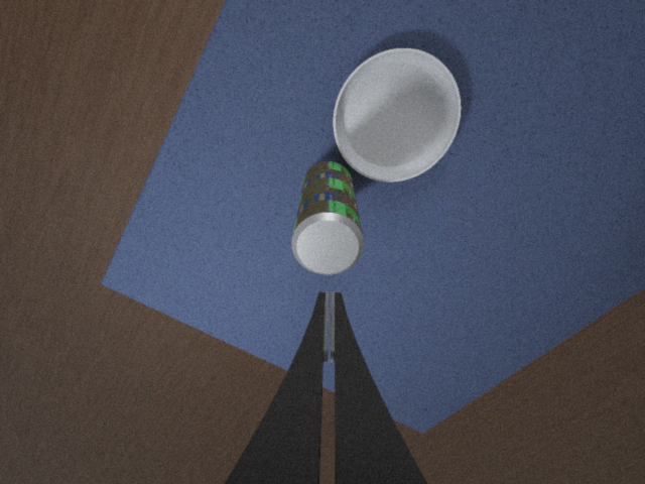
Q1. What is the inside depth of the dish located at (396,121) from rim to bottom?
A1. Approximately 1.5 centimeters

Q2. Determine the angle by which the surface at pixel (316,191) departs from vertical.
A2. Approximately 0 degrees

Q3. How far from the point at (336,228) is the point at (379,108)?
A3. Approximately 14.9 centimeters

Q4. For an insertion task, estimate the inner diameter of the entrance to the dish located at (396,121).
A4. Approximately 11.2 centimeters

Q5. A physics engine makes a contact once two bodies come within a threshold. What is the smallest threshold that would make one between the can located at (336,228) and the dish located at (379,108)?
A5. Approximately 0.8 centimeters

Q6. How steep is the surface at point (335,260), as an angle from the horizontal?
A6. Approximately 0 degrees

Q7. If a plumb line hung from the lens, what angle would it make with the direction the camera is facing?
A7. Approximately 30 degrees

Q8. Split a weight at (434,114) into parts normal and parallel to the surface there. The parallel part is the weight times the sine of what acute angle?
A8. Approximately 0 degrees

